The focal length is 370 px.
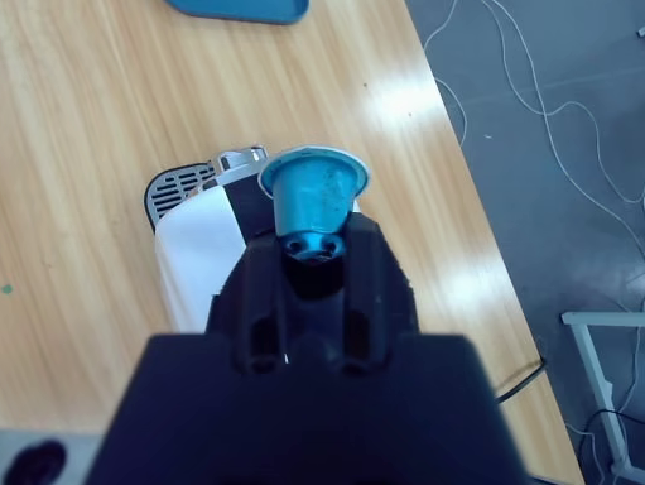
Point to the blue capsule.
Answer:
(314, 193)

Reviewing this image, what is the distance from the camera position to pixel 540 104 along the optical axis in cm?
189.5

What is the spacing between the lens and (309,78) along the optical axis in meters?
0.438

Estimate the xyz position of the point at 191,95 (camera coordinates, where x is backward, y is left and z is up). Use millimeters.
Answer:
(-375, 132, 148)

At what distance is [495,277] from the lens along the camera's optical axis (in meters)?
0.501

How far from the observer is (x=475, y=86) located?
171.6 cm

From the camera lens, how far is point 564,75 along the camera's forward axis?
6.639 ft

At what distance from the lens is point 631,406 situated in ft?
5.853

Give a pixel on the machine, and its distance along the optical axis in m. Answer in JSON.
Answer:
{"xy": [202, 265], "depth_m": 0.157}

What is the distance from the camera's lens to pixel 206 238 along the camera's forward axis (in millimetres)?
154

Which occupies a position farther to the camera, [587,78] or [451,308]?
[587,78]

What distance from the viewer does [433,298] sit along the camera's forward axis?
1.491ft

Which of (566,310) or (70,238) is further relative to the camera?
(566,310)

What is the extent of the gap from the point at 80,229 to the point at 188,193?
0.095 meters

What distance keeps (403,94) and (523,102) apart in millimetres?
1665

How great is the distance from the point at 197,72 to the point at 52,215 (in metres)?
0.195

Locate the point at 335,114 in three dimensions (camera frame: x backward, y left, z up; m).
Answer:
(-0.443, -0.015, 0.150)

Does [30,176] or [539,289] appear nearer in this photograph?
[30,176]

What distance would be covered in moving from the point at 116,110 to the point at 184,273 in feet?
0.851
